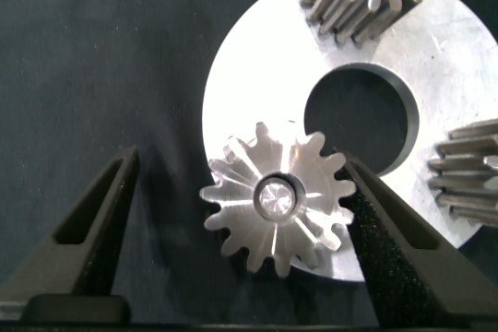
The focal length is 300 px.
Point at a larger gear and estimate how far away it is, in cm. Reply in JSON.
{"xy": [277, 192], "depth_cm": 9.8}
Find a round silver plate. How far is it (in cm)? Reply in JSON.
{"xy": [434, 55], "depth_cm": 13.3}
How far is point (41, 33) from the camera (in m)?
0.137
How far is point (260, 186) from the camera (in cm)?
9.9
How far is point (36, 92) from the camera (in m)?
0.136
